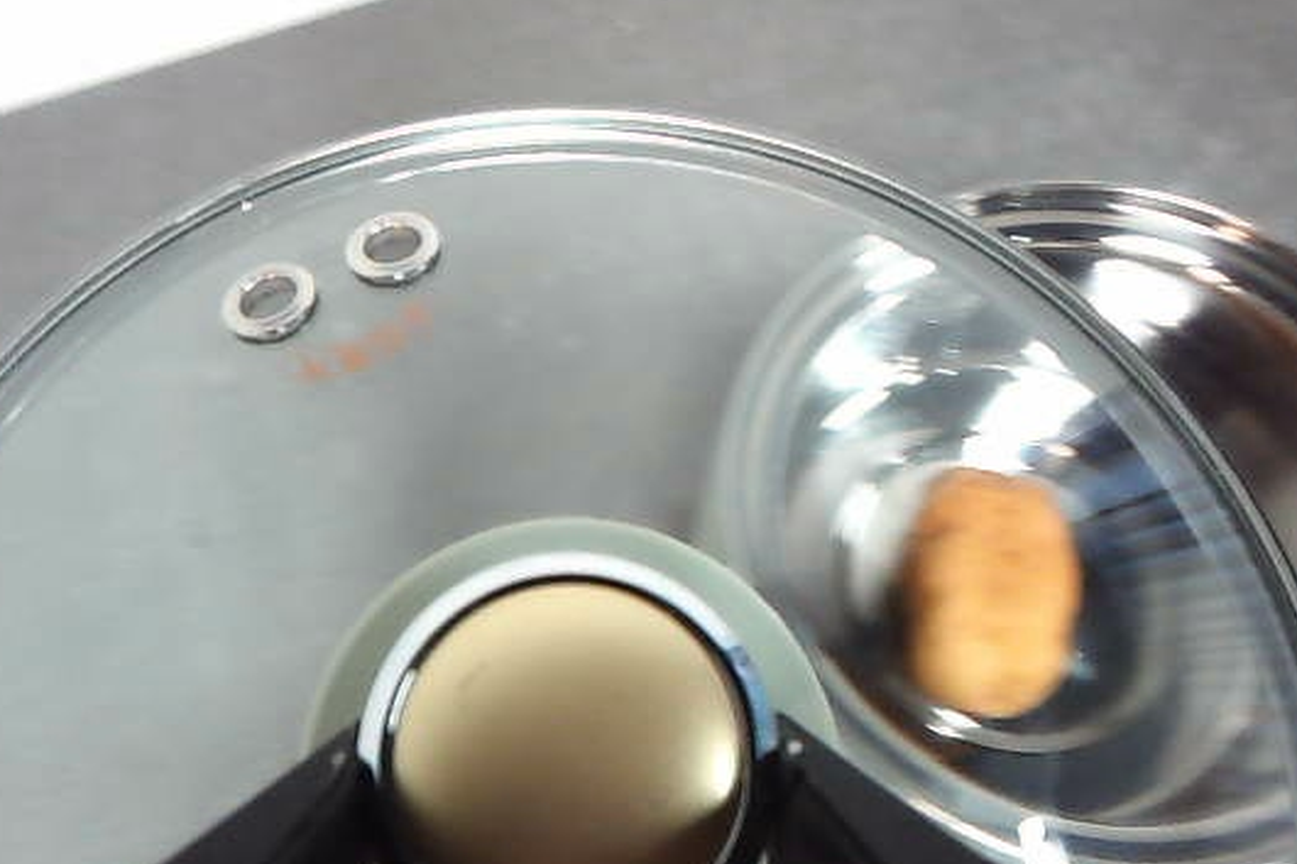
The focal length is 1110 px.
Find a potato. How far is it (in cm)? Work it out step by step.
Position in the image: (994, 576)
Edges: (969, 714), (1009, 477)
Span in pixels = √((1009 − 969)² + (714 − 477)²) = 240 px
Real span ≈ 8.4 cm
Depth = focal length × real span / span in pixels = 1110 × 8.4 / 240 = 38.9 cm
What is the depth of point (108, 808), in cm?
43.1
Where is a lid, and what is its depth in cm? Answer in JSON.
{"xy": [429, 334], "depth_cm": 49.1}
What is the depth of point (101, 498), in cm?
47.7
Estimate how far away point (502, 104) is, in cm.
60.5
